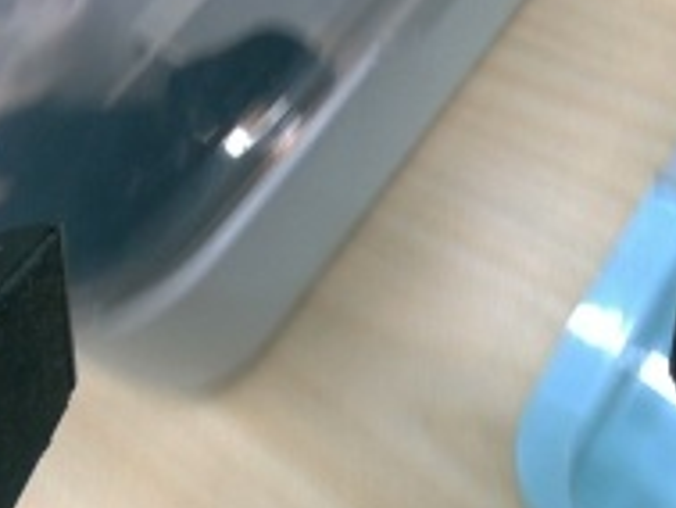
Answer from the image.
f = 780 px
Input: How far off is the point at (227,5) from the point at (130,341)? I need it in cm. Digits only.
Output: 10.8
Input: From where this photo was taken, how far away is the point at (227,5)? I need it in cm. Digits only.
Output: 21.8
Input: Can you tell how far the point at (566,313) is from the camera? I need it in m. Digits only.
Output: 0.222
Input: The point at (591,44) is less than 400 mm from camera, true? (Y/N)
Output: Y
